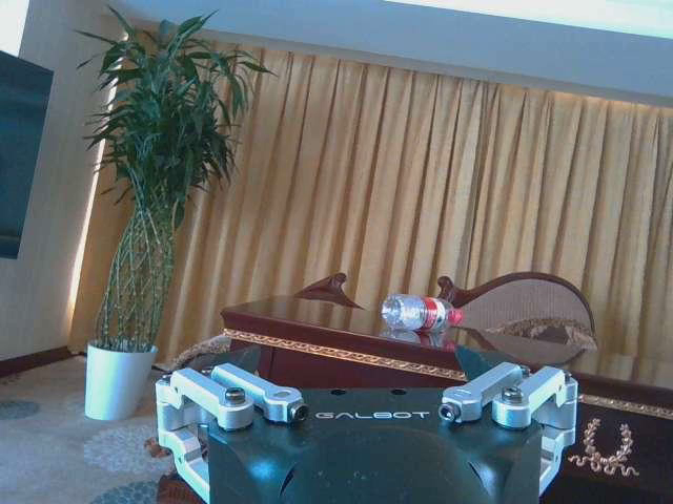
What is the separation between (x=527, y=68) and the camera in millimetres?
2415

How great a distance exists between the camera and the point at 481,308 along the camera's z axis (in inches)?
84.61

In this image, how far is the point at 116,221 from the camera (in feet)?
9.221

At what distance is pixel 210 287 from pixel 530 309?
1936mm

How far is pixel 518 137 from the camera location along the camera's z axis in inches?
109.51

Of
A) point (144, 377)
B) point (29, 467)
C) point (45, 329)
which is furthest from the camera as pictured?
point (45, 329)

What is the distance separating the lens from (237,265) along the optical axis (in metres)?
2.773

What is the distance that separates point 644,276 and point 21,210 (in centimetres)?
357.7

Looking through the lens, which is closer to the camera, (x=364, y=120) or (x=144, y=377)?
(x=144, y=377)

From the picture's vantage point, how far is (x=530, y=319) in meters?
1.918

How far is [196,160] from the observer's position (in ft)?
6.875

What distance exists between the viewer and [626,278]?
2685 millimetres

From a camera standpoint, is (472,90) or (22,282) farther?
(472,90)

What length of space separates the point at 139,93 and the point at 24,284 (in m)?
1.304

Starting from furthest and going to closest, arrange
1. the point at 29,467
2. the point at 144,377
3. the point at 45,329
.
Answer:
the point at 45,329, the point at 144,377, the point at 29,467

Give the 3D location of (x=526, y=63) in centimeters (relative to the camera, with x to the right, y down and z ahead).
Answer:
(108.1, -111.5, 236.4)

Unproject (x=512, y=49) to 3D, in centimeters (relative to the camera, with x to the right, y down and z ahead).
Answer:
(95.4, -113.7, 225.1)

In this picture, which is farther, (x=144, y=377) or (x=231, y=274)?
(x=231, y=274)

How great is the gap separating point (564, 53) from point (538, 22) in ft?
1.067

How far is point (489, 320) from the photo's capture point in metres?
2.101

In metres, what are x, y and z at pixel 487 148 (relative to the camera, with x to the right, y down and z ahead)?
(0.997, -0.727, 2.762)

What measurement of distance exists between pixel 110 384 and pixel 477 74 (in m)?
2.802

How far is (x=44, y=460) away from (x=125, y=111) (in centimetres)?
155.7
